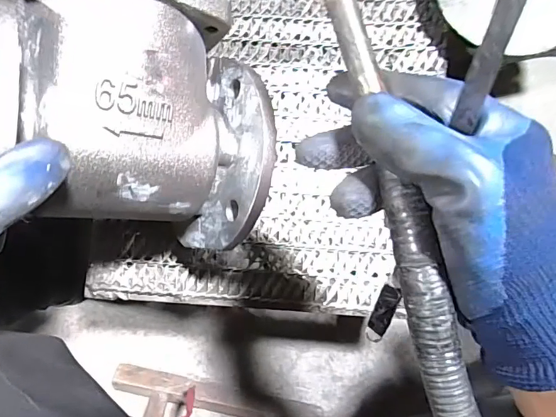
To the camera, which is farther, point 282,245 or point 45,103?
point 282,245

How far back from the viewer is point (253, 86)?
1.094 feet

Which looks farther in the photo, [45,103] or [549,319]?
[45,103]

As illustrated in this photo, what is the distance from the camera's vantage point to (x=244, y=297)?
460mm

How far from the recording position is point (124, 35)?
278mm

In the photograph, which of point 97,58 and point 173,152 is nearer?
point 97,58

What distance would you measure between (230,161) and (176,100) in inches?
2.85

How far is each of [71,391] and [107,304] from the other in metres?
0.315

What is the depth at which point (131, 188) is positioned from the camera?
0.294m

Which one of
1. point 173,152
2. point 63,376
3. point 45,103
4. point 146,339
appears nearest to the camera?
point 45,103

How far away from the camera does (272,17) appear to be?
0.503 m

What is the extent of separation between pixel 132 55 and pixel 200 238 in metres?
0.173

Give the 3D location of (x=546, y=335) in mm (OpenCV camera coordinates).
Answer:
(110, 53, 188)

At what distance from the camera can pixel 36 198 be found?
21.3 cm

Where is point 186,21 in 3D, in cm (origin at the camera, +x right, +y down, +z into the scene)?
(-6.7, -13.4, 29.6)

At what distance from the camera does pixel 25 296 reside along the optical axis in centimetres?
46.4

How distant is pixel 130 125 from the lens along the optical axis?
10.93 inches

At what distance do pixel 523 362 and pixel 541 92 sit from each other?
2.261 ft

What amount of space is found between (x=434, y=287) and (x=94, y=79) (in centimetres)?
23.3

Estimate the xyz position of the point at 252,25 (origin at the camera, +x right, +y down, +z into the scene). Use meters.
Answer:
(-0.034, -0.217, 0.500)

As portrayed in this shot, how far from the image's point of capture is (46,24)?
0.841 ft

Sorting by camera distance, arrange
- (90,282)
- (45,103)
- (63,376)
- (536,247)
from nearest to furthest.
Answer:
(536,247), (45,103), (63,376), (90,282)

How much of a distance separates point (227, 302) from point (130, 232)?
13.4cm
